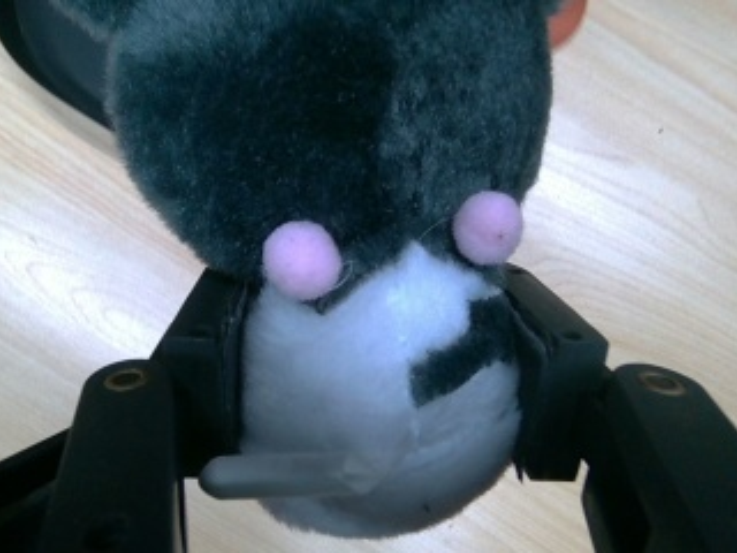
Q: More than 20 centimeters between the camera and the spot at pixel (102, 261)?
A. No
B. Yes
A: B.
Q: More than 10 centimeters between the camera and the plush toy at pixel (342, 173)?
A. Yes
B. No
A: B.
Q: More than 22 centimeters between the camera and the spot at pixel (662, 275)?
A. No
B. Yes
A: B.
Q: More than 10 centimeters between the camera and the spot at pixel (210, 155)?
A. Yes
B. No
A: B.
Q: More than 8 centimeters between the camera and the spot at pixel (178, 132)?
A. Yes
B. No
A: B.
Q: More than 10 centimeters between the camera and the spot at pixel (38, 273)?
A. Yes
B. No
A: A.
